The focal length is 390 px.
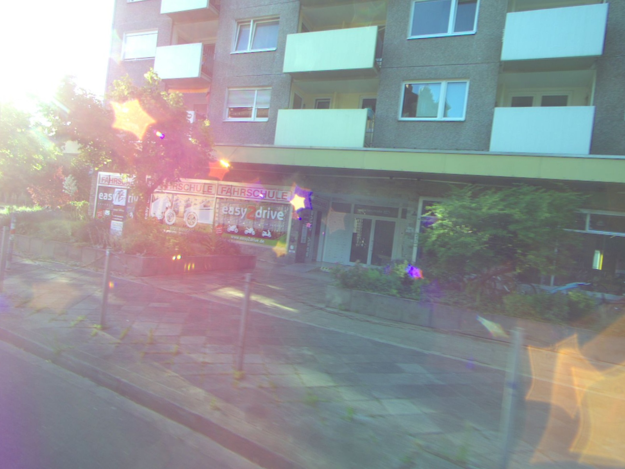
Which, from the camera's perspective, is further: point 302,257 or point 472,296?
point 302,257

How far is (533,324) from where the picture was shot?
19.3 ft

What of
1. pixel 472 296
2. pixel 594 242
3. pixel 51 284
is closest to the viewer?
pixel 472 296

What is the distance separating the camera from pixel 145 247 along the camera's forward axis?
942 centimetres

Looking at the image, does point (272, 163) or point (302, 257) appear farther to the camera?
point (302, 257)

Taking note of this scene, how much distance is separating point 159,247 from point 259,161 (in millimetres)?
5604

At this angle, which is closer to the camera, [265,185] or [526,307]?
[526,307]

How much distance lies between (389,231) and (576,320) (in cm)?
1029

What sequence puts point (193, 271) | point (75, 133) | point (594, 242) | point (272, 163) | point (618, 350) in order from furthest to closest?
1. point (594, 242)
2. point (272, 163)
3. point (75, 133)
4. point (193, 271)
5. point (618, 350)

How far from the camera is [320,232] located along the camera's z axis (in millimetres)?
17542

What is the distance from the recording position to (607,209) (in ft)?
34.0

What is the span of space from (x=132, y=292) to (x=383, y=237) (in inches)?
431

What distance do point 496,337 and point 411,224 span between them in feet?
23.2

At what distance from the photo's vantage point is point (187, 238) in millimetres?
11295

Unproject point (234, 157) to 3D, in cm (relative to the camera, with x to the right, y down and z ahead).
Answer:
(-282, -272, 1443)

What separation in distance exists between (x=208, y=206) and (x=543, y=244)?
13.7 metres

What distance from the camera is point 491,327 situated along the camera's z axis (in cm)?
614

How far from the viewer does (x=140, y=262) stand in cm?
879

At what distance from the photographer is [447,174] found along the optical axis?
11151 millimetres

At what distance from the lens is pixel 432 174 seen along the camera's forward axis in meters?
11.5

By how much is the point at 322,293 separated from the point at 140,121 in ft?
22.6

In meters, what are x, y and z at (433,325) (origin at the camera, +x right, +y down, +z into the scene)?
(2.11, 1.53, 6.54)

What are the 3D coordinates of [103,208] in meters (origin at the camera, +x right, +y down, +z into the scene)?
(-10.39, -1.22, 20.01)
